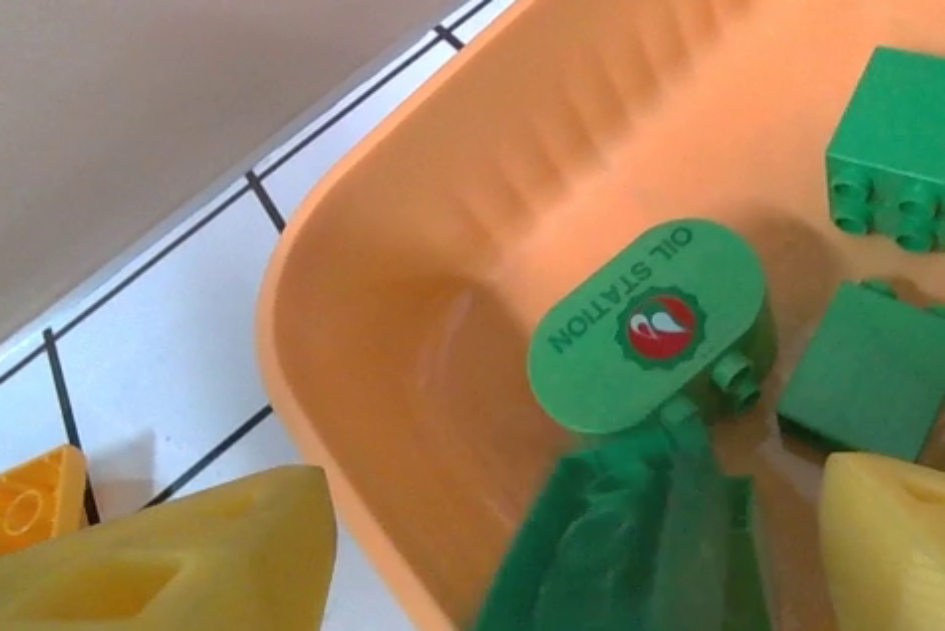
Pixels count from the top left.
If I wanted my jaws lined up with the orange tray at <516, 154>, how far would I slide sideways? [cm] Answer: left 1.4
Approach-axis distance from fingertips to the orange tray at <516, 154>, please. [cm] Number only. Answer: 15.3
